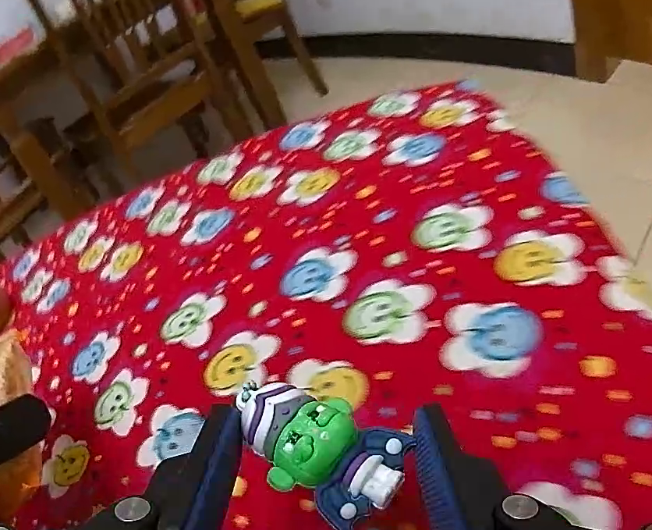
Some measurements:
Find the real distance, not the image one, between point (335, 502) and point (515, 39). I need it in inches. 67.5 inches
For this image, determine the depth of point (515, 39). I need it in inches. 57.1 inches
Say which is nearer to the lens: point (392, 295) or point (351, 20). Point (392, 295)
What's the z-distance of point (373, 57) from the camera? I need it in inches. 77.4 inches
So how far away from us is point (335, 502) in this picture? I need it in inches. 4.1 inches
